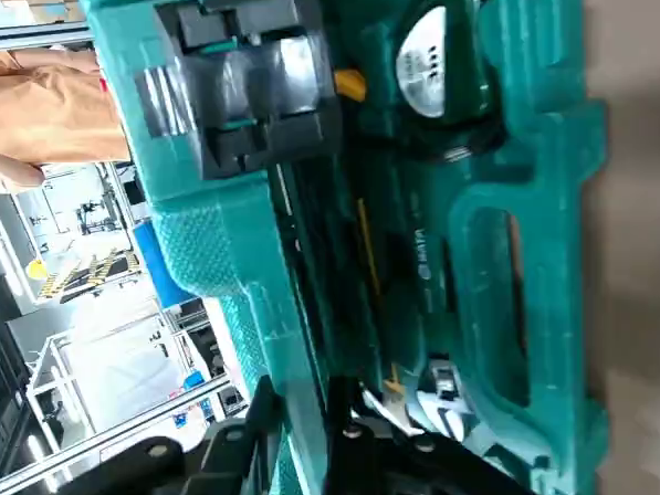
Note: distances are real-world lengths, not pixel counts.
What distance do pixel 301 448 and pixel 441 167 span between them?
14.8 cm

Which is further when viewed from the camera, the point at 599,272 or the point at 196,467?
the point at 599,272

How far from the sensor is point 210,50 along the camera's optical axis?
0.292 feet

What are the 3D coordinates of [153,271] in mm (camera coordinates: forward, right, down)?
(1035, -428, 58)

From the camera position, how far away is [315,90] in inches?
3.52

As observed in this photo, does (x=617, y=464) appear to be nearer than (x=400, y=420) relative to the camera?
Yes

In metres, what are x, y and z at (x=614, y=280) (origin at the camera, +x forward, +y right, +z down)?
(0.185, 0.124, 0.014)

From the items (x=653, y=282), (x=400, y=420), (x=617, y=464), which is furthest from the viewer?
(x=400, y=420)

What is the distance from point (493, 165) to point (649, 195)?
59 mm

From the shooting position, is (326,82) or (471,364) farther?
(471,364)

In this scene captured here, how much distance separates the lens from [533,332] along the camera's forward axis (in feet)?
0.633

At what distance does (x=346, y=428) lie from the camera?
11.1 centimetres

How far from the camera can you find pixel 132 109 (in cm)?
10.1

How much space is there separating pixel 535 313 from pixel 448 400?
0.359ft

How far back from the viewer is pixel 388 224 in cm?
27.8

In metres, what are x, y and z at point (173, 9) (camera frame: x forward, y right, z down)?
(0.087, -0.032, -0.049)

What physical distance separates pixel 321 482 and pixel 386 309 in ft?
0.584

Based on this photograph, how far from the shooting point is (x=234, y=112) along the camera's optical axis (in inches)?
3.68

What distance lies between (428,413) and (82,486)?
24.7 centimetres

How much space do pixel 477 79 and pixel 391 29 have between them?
0.188ft

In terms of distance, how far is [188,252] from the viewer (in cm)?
11.4

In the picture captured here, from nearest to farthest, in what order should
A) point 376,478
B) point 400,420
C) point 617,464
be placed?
1. point 376,478
2. point 617,464
3. point 400,420

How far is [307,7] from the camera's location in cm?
8.4
